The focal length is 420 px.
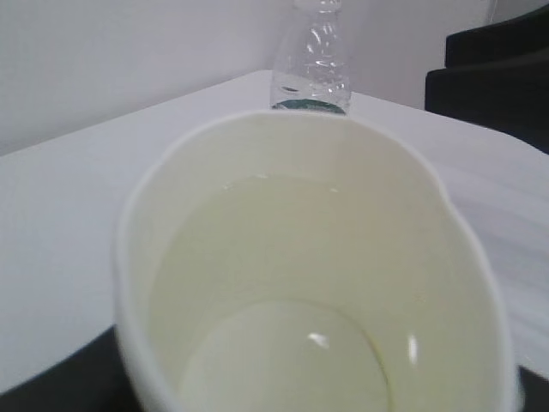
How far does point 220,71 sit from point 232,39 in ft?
0.154

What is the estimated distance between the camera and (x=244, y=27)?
23.99 inches

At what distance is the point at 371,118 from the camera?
507mm

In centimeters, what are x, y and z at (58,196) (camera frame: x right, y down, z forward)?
(-17.9, 0.4, 35.3)

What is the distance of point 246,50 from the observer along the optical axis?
63.3 centimetres

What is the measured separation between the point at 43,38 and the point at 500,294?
444mm

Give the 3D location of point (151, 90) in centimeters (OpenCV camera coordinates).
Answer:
(-15.5, -12.7, 53.2)

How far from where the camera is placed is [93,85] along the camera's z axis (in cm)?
47.0

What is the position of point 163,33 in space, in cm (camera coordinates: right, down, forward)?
(-13.4, -19.0, 51.1)

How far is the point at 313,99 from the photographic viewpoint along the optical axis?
0.286 metres

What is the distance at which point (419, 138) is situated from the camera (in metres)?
0.464

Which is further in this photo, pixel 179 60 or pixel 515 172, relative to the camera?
pixel 179 60

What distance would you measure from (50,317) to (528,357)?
272mm

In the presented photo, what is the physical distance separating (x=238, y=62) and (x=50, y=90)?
27.5 centimetres

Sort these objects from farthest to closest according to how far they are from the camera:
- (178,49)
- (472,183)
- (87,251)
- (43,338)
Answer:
(178,49), (472,183), (87,251), (43,338)

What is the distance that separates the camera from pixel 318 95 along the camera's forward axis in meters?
0.285

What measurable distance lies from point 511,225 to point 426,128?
18.3cm

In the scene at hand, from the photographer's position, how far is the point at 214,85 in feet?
2.002

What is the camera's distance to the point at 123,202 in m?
0.341

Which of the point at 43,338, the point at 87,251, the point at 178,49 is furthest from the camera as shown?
the point at 178,49

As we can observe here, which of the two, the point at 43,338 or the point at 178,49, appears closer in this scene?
the point at 43,338

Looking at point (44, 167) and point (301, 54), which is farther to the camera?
point (44, 167)

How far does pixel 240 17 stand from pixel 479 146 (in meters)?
0.361
